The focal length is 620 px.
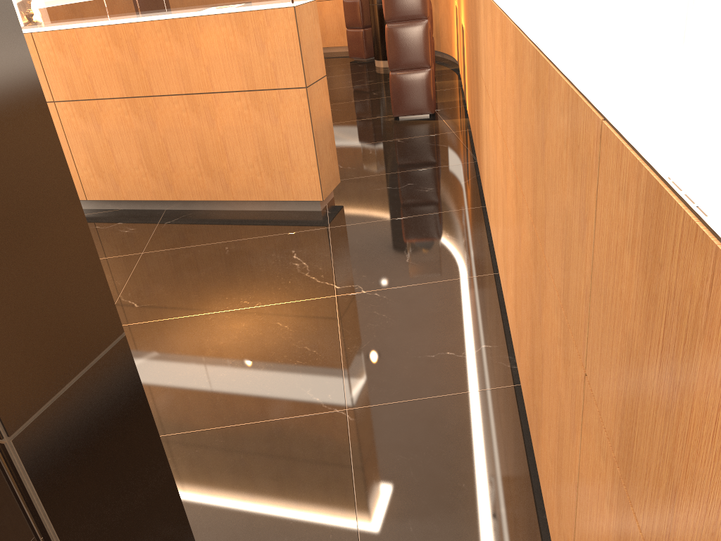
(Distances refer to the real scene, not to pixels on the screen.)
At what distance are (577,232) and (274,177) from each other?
3636 mm

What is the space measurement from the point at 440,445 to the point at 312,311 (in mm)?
1249

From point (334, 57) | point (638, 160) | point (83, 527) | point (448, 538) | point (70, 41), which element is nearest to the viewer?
point (638, 160)

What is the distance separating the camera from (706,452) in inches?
25.9

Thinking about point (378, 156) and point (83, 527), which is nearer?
point (83, 527)

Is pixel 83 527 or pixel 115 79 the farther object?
pixel 115 79

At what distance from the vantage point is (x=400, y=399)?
269 centimetres

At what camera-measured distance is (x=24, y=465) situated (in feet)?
4.31

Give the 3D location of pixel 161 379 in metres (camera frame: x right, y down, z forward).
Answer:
(-0.96, 0.53, 3.02)

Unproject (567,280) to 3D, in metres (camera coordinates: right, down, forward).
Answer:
(0.46, 0.02, 1.40)

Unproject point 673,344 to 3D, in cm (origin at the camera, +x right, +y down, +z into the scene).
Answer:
(37, 9, 74)

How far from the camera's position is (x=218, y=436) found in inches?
103

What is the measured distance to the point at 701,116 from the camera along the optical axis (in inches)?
25.2

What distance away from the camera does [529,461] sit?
2.30 meters

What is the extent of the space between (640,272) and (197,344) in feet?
8.99

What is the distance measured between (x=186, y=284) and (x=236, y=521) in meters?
1.98

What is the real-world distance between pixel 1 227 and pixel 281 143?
11.1ft

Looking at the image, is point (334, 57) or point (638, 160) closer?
point (638, 160)

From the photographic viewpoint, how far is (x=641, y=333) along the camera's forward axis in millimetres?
868

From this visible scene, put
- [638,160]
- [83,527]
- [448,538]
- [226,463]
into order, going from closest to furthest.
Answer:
[638,160] < [83,527] < [448,538] < [226,463]

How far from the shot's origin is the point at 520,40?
6.53 ft

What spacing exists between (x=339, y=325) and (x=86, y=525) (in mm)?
1897

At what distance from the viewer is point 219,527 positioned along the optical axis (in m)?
2.19
